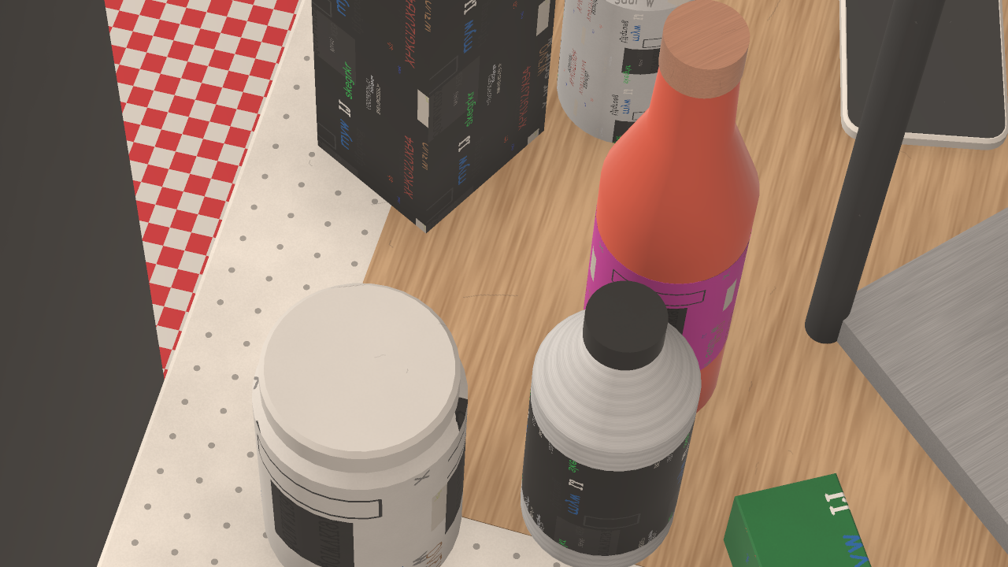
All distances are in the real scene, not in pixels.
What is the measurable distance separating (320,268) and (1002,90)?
1.045ft

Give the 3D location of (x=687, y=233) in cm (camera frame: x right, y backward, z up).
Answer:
(6.8, -92.4, 1.8)

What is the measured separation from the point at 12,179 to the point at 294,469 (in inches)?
25.44

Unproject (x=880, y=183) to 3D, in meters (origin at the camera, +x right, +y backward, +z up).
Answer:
(0.145, -0.968, 0.038)

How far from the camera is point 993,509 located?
1.02 metres

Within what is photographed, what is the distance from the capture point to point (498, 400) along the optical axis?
1.05m

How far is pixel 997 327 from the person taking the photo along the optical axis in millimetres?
1059

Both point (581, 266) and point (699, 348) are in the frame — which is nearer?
point (699, 348)

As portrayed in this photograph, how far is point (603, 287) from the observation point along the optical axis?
0.91 meters

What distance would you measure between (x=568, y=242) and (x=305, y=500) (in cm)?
21.5

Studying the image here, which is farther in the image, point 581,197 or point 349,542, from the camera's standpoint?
point 581,197

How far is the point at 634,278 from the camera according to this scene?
3.131 ft

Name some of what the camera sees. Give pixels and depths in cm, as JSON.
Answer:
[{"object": "bottle", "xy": [683, 185], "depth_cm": 91.1}]

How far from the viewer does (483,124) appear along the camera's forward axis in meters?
1.07

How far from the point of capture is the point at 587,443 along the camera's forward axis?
3.033ft

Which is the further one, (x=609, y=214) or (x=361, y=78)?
(x=361, y=78)

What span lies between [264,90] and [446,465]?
4.367 ft

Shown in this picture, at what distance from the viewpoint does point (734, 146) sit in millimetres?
912
